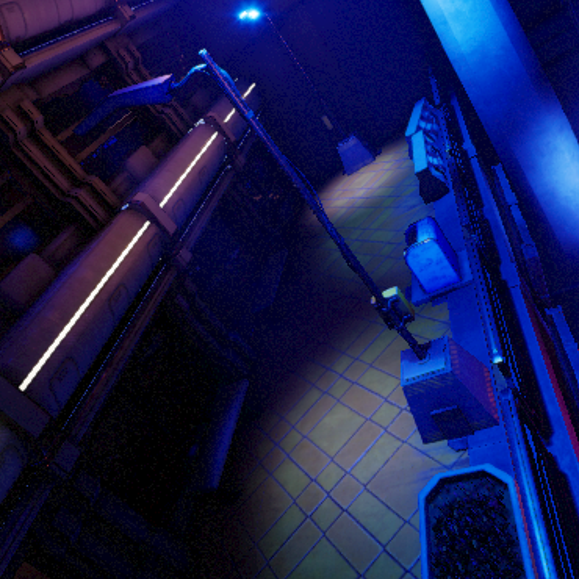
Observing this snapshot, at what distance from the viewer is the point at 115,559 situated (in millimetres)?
7118

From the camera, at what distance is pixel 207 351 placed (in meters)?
11.0

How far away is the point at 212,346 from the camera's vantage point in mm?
11066

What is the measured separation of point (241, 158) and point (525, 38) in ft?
24.0

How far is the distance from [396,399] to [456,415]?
4.88 ft

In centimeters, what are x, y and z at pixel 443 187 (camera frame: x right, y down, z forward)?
(357, -243, 1240)

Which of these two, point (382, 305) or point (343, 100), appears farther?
point (343, 100)

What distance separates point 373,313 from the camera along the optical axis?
10.6m

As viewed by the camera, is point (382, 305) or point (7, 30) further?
point (7, 30)

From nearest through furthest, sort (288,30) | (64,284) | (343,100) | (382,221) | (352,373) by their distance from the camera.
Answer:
(64,284)
(352,373)
(382,221)
(288,30)
(343,100)

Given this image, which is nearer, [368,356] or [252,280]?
[368,356]

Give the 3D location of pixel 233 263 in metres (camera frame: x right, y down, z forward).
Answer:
(-1.64, -0.73, 14.08)

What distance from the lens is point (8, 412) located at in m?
5.71

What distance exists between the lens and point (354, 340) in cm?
1024

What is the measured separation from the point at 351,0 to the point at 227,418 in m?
14.2

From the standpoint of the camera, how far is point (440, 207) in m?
12.2

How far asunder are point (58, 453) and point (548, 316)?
7049mm

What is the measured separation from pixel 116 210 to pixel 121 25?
5830 millimetres

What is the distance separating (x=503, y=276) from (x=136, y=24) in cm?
1185

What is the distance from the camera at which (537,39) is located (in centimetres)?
1701

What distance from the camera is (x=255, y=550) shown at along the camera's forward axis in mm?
7627

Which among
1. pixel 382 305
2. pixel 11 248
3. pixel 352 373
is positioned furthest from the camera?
pixel 352 373

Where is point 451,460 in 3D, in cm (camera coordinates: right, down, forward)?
(211, 229, 693)
